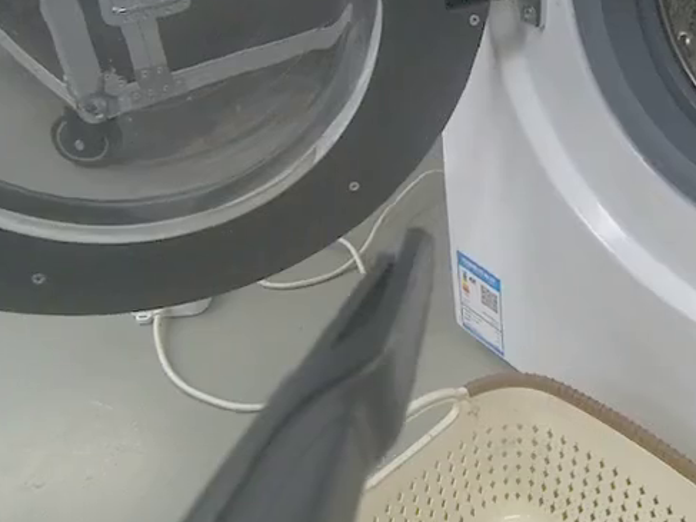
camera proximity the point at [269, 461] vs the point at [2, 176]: the point at [269, 461]
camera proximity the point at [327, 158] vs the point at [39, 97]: the point at [39, 97]
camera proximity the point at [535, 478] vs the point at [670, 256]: the point at [670, 256]
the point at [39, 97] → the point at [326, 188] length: 19 cm
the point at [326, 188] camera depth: 53 cm
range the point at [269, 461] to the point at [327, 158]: 44 cm
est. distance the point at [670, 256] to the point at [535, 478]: 24 cm
